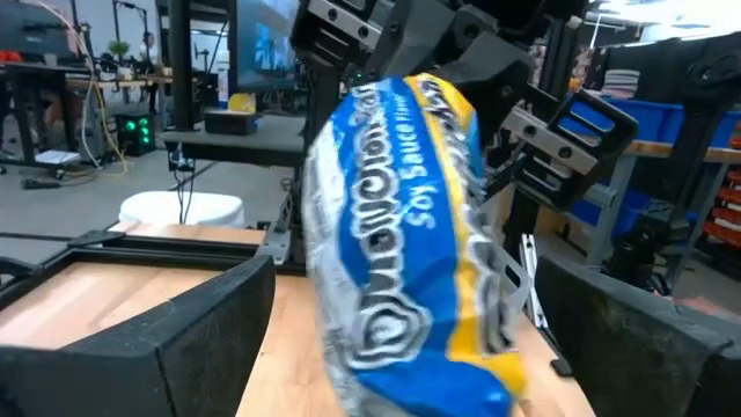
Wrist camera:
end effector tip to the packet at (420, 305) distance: 39 mm
